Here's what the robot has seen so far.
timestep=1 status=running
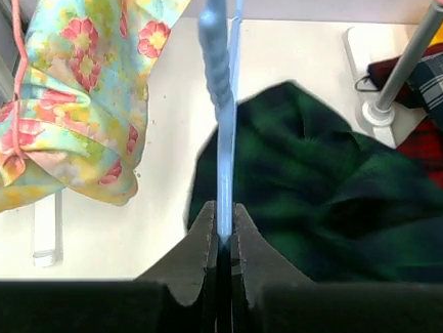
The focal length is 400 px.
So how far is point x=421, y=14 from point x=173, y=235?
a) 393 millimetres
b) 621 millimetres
b)
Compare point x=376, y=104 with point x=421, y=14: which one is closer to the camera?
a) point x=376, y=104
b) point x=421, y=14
a)
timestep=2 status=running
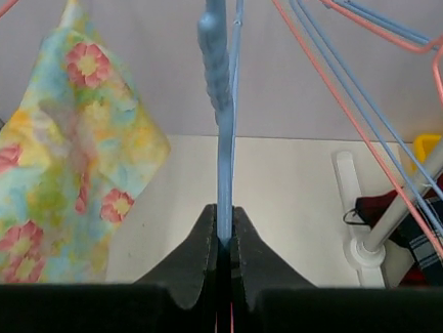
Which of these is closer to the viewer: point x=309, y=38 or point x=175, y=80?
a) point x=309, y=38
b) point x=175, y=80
a)
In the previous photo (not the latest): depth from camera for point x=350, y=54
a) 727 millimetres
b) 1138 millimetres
a)
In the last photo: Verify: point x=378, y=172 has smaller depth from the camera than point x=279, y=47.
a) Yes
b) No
b)
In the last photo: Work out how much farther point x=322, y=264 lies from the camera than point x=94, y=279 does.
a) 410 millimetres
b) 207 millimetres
b)
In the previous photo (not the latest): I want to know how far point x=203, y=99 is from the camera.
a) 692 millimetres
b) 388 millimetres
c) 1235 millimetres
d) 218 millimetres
a)
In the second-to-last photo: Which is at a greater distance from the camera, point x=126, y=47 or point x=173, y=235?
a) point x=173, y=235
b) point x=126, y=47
a)
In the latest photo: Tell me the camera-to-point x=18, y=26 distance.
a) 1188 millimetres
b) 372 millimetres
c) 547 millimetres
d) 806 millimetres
c)
